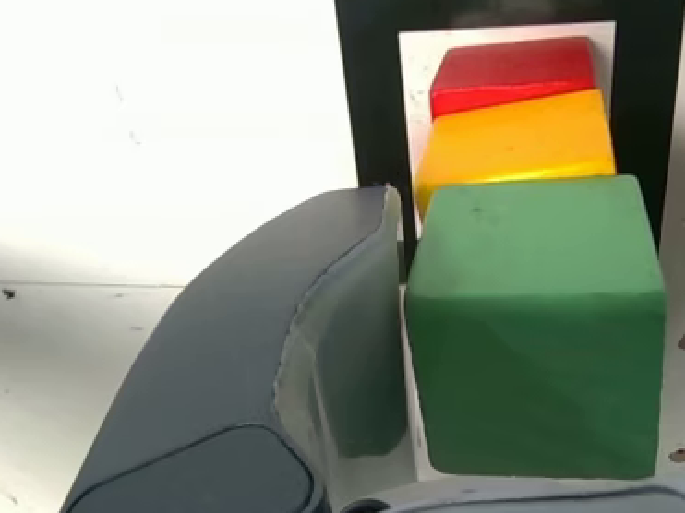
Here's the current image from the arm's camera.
The camera is separated from the spot at (307, 63) by 22 cm.
The camera is separated from the spot at (333, 28) by 22 cm.
The camera is separated from the spot at (228, 30) by 22 cm.
The camera is separated from the spot at (650, 89) by 20 cm.
The camera is separated from the spot at (74, 257) by 29 cm.
The camera is separated from the spot at (102, 357) by 31 cm.
